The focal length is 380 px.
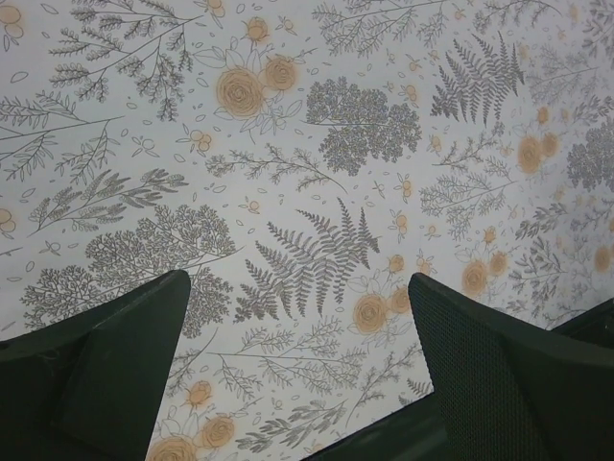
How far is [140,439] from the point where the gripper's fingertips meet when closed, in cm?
7.4

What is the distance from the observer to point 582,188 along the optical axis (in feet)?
1.674

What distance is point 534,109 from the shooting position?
0.459 m

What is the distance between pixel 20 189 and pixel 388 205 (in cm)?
30.2

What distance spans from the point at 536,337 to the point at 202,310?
261 mm

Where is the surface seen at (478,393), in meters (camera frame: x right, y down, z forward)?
(0.044, 0.039, 0.091)

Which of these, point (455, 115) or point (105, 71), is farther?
point (455, 115)

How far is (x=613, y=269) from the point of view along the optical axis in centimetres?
55.3

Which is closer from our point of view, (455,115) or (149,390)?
(149,390)

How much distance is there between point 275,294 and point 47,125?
0.212 meters

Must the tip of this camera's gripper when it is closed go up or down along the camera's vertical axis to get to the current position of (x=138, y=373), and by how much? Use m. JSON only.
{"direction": "down", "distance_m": 0.022}

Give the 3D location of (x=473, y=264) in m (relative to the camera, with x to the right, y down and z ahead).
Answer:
(0.200, 0.035, 0.430)

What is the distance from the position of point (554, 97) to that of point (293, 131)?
372mm

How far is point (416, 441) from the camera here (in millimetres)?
407

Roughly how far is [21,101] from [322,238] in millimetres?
247

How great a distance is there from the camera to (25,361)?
0.063m

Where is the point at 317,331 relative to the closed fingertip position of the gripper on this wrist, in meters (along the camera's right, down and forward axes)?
(0.018, 0.073, 0.200)

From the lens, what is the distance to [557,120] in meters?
0.480

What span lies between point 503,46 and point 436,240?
0.242m

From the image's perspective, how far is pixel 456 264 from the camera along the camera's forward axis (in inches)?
16.48

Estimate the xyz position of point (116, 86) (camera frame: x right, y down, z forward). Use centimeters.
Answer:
(-13.2, -10.6, 26.9)

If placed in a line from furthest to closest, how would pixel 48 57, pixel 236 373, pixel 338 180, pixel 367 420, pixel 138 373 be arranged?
pixel 367 420 → pixel 338 180 → pixel 236 373 → pixel 48 57 → pixel 138 373

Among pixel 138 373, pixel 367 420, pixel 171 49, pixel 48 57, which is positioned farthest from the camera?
pixel 367 420

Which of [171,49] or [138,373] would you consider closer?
[138,373]

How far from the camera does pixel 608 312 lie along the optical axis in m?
0.546

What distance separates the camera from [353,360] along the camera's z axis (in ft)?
1.208

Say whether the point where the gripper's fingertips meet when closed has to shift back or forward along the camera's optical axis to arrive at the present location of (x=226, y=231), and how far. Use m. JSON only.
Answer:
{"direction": "forward", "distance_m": 0.160}
